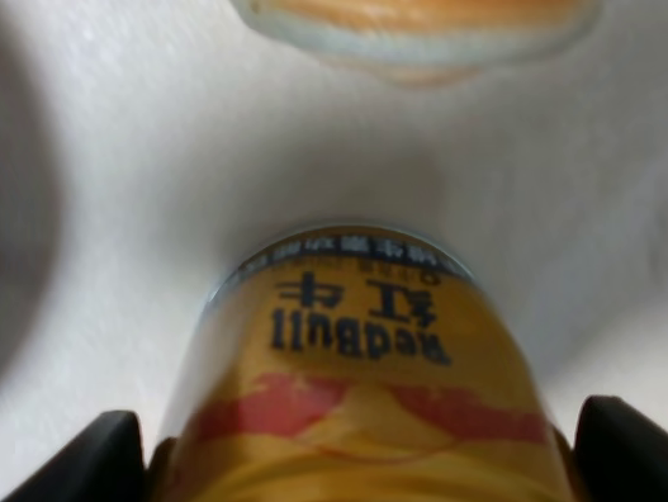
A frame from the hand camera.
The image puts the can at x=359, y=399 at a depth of 0.088 meters.
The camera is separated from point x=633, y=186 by 0.152 meters.
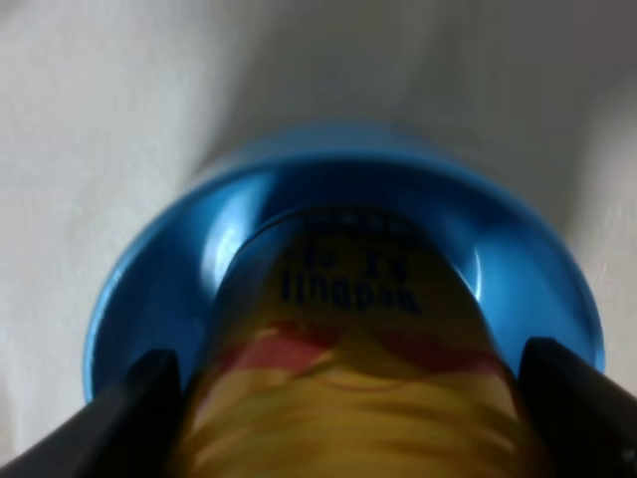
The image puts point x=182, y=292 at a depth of 0.165 meters.
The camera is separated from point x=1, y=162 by 0.170 meters.
